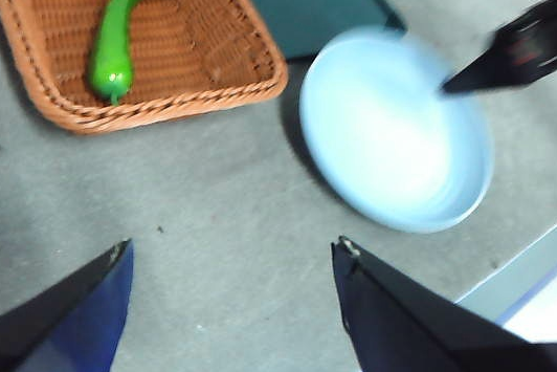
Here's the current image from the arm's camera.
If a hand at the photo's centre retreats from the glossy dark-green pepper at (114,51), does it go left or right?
right
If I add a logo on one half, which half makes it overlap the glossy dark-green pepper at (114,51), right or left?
left
